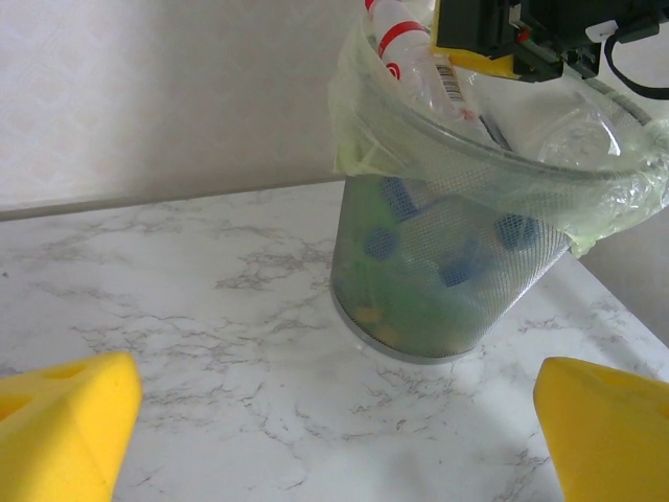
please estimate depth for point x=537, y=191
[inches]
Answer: 10.5
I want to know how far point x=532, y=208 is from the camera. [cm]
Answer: 28.3
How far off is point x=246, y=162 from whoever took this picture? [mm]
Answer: 623
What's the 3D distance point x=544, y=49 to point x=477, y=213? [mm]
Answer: 113
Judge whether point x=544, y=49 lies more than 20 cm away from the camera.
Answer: yes
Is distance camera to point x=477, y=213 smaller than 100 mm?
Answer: no
